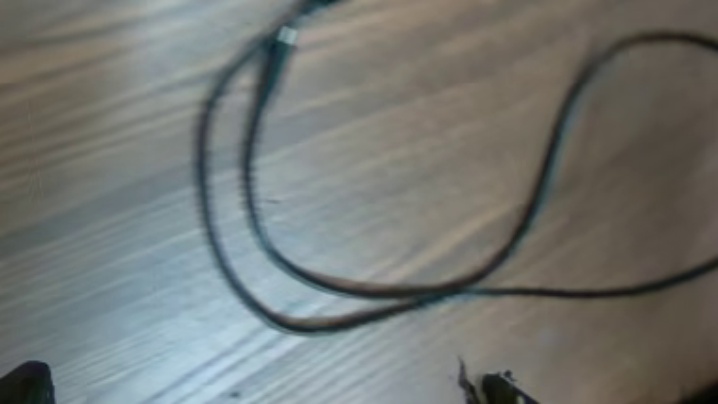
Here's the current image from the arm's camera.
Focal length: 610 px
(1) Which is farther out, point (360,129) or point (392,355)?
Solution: point (392,355)
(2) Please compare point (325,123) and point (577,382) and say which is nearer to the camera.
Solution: point (325,123)
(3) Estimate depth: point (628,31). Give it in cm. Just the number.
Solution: 34.4
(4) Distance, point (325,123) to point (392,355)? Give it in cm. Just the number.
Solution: 14.2
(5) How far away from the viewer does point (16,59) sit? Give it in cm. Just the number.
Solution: 22.7
